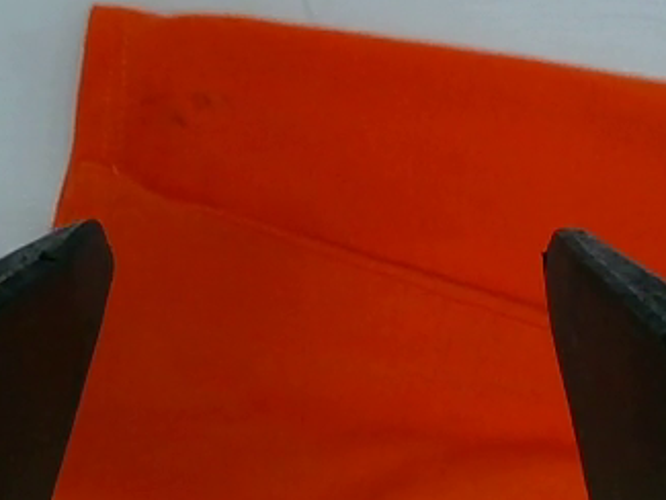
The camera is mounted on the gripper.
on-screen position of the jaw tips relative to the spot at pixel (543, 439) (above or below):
Above.
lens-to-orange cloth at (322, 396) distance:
28.3 centimetres.
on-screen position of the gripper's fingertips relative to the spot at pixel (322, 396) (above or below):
Above.
